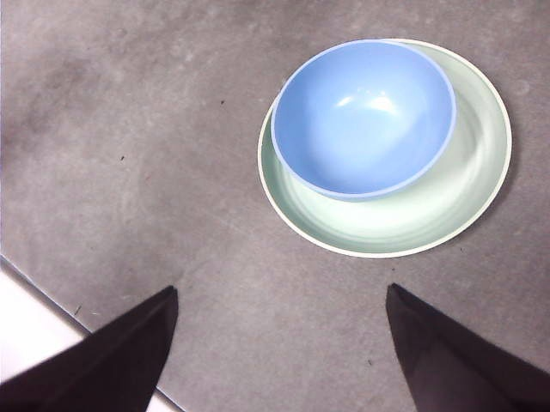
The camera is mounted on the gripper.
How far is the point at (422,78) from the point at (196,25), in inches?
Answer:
Looks like 11 inches.
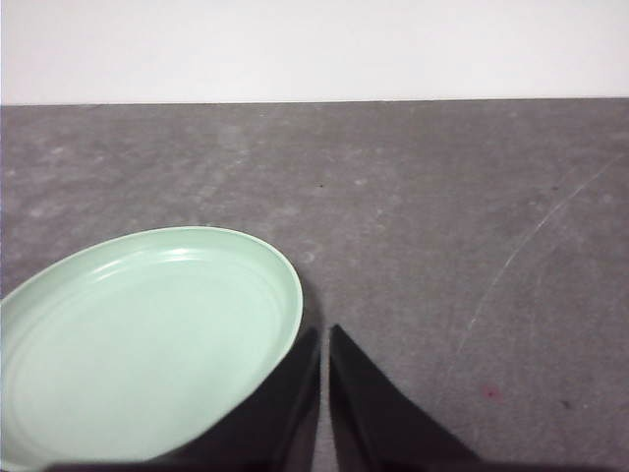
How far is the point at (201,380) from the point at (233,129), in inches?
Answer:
Looks like 17 inches.
